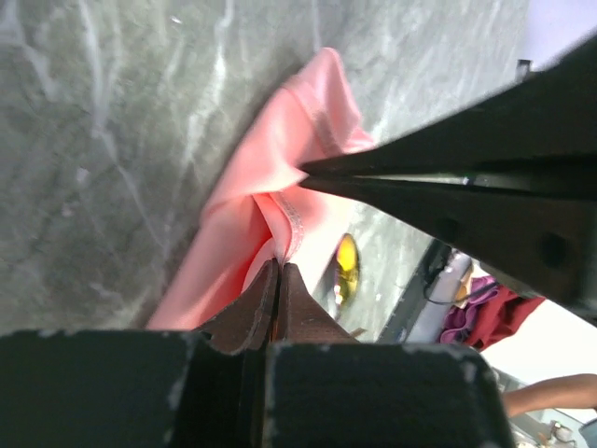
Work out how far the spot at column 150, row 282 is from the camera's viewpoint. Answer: Around 0.140 m
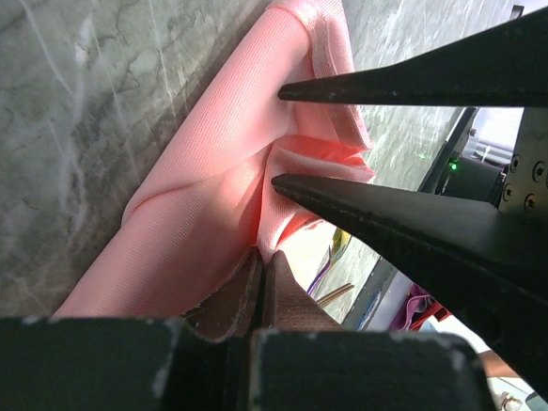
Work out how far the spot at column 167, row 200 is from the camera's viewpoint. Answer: Around 0.098 m
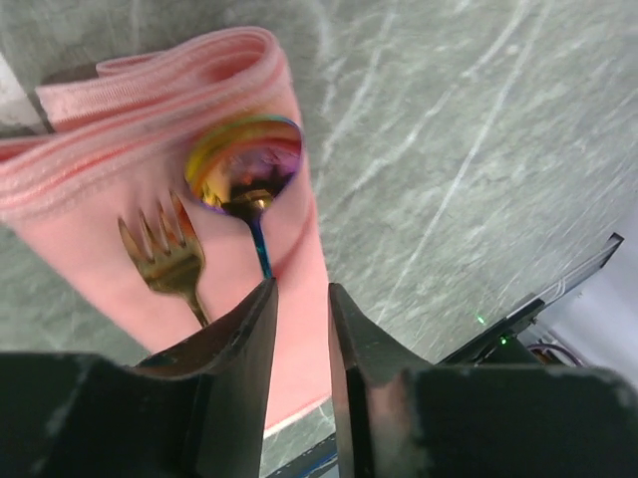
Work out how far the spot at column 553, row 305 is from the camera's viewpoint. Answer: Around 0.647 m
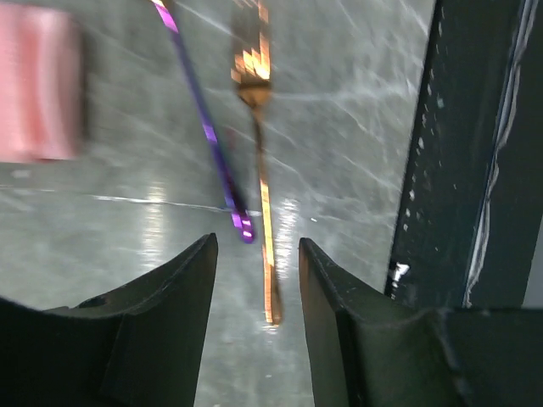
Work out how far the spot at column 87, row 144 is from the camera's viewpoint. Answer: Around 0.207 m
